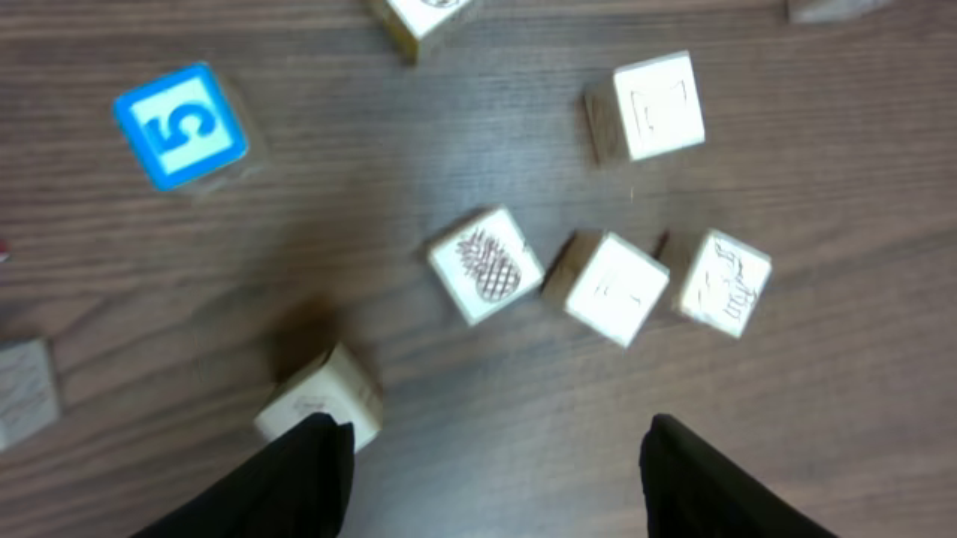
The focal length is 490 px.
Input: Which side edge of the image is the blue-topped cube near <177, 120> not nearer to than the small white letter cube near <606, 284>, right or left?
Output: right
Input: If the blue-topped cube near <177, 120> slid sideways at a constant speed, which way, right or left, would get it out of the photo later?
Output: right
